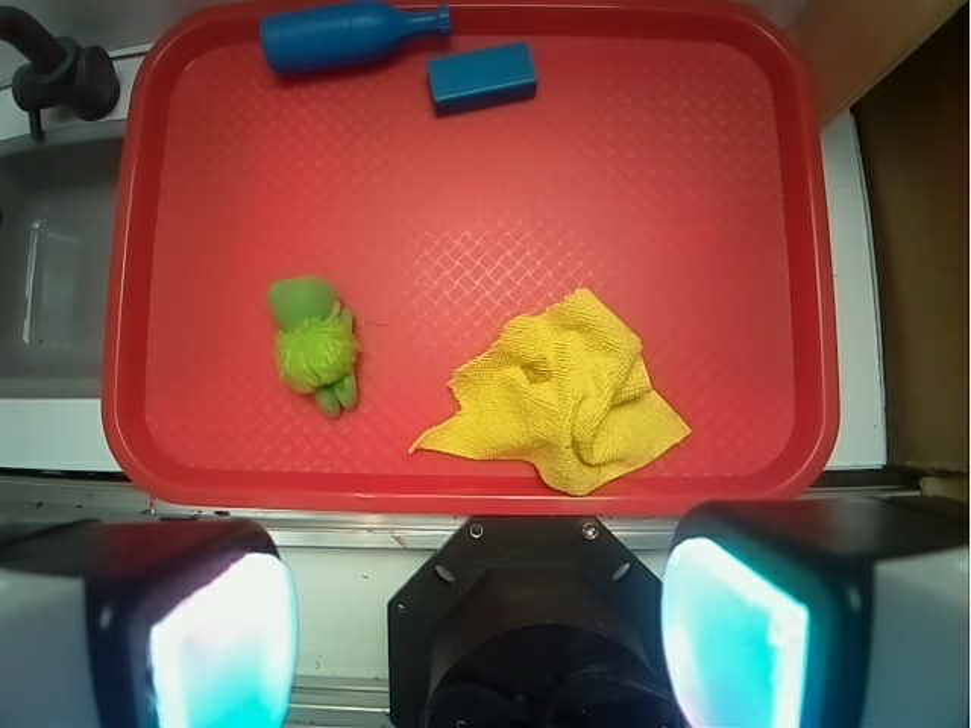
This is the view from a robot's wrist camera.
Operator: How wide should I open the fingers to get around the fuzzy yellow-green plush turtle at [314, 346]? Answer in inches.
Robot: ~1.8 inches
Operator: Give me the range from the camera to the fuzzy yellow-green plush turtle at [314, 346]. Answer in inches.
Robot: ~10.5 inches
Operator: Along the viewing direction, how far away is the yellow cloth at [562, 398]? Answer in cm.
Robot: ~25.4 centimeters
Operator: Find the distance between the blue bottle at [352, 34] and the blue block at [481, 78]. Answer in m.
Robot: ~0.082 meters
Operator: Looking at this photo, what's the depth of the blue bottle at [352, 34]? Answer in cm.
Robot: ~29.0 centimeters
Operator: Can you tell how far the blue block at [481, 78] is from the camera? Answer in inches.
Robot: ~11.6 inches
